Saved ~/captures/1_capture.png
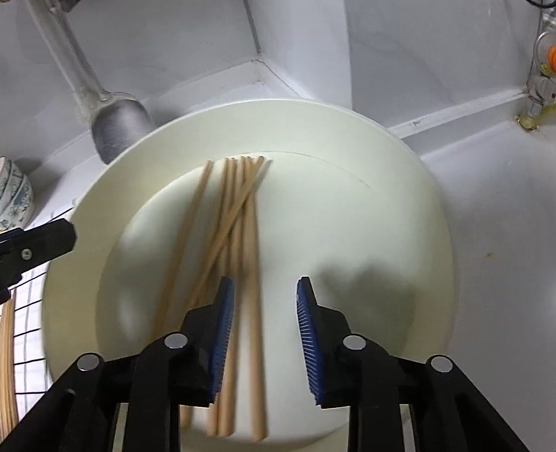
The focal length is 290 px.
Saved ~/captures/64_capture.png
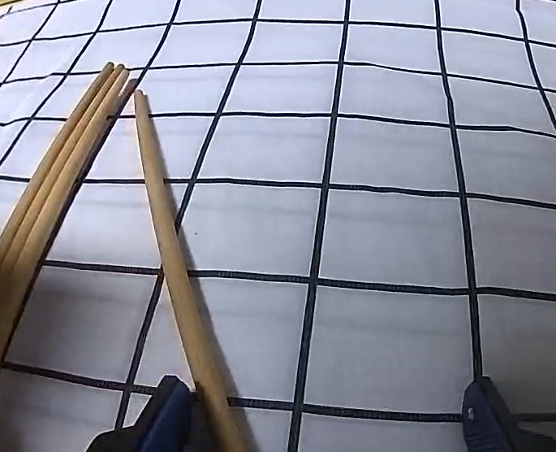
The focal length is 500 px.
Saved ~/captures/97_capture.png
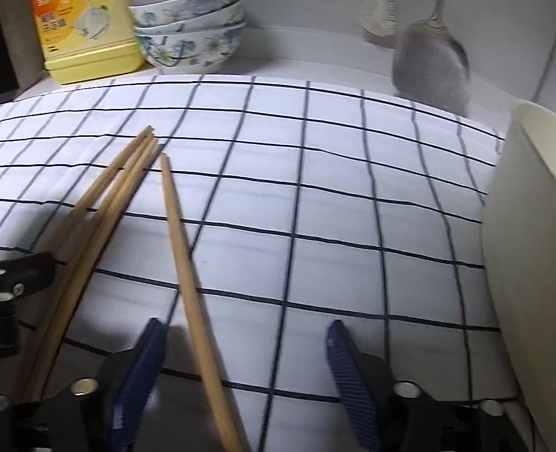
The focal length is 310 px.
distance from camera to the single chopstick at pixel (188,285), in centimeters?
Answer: 13.0 cm
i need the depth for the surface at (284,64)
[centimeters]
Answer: 33.8 cm
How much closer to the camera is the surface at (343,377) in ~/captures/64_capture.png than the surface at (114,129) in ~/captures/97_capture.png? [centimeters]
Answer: 9.2 cm
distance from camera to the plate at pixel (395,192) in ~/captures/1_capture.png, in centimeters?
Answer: 20.2 cm
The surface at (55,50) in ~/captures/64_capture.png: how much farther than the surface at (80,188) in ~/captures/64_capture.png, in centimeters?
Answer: 7.7 cm
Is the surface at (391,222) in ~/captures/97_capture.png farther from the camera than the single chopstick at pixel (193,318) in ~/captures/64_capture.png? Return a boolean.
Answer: true
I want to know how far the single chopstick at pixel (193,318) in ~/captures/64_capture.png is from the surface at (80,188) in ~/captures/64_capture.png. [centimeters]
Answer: 7.9 cm
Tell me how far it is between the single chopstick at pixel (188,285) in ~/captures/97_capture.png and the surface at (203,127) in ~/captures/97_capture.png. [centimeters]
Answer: 13.5 cm
